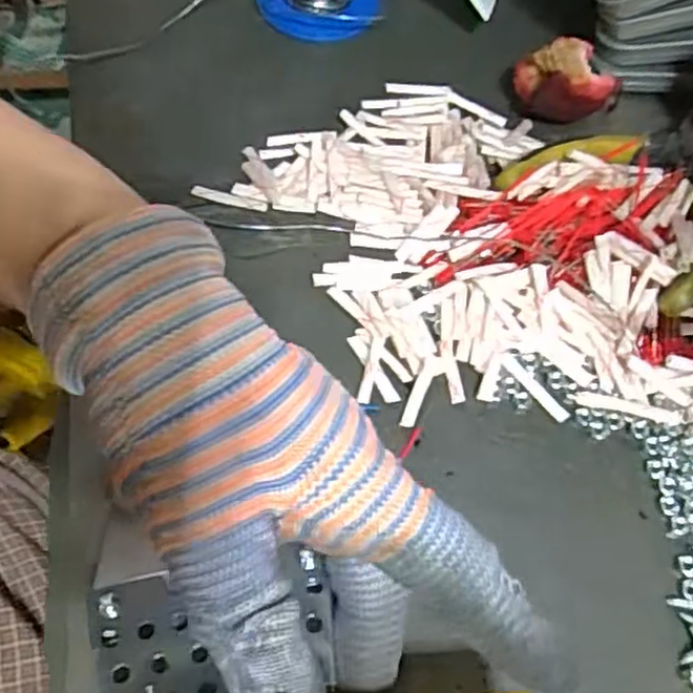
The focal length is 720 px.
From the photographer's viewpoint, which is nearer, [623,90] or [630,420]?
[630,420]

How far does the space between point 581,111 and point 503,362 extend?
145mm

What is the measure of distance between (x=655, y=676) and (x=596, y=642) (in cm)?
2.1

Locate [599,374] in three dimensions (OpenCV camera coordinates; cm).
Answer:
(9.9, 1.1, 28.1)

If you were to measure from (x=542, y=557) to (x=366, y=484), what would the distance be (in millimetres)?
109

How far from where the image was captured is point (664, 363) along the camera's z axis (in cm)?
28.5

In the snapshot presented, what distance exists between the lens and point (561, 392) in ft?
0.92

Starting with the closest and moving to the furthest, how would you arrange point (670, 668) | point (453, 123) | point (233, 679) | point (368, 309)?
point (233, 679)
point (670, 668)
point (368, 309)
point (453, 123)

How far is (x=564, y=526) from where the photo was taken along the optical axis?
10.12 inches

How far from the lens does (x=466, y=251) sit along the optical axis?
305mm

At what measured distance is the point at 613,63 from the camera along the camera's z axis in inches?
14.39

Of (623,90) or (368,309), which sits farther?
(623,90)

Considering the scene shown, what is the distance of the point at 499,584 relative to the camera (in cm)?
18.3

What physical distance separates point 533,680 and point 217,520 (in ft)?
0.32

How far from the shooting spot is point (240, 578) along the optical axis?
0.16 meters

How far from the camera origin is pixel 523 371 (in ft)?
0.92

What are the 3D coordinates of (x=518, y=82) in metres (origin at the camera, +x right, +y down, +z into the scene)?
(0.083, -0.128, 0.354)

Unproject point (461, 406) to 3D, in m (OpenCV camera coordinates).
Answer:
(0.044, 0.023, 0.276)

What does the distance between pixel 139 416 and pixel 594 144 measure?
254mm

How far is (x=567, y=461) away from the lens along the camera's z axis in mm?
269

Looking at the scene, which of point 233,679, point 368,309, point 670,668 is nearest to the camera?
point 233,679

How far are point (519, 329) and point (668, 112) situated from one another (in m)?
0.17

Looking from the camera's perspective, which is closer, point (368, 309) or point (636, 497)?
point (636, 497)
